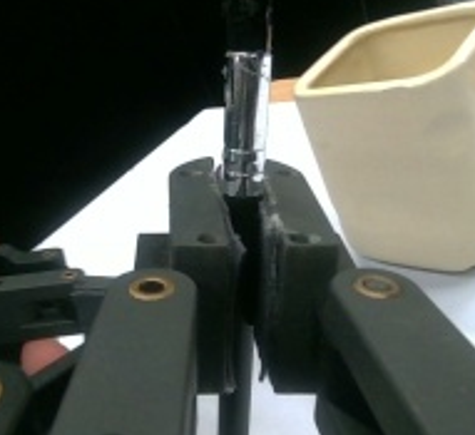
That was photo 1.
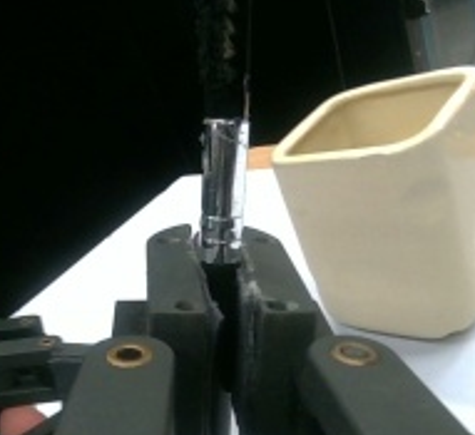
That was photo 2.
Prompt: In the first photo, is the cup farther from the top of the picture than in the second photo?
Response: no

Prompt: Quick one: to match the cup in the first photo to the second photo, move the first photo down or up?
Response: down

